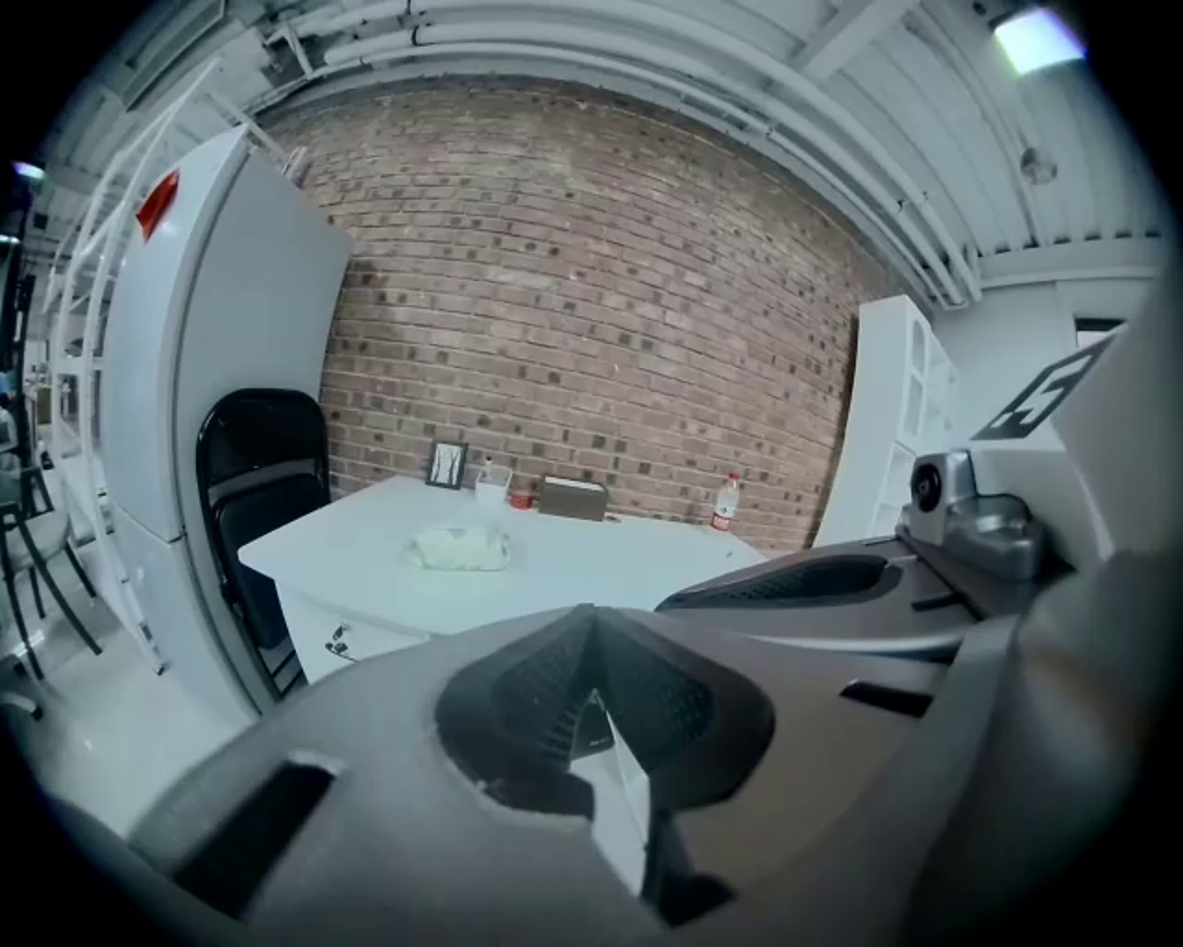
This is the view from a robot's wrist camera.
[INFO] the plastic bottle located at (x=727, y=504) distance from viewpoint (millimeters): 858
